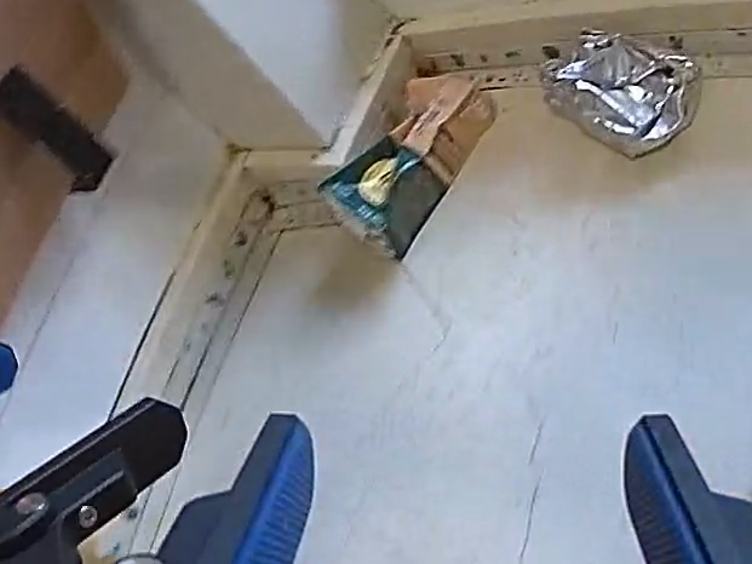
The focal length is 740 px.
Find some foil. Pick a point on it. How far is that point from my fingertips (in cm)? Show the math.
Where the fingertips would meet: at (473, 440), depth ~ 12.9 cm
Foil: at (630, 96), depth ~ 36.6 cm
Ahead = object depth - fingertip depth = 36.6 - 12.9 = 23.7 cm
Right of the fingertips ~ 8.1 cm
Down from the fingertips ~ -10.7 cm
Total distance = sqrt(ahead**2 + right**2 + down**2) = sqrt(23.7**2 + 8.1**2 + (-10.7)**2) = 27.2 cm
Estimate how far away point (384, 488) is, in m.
0.344
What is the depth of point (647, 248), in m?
0.350
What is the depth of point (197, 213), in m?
0.457
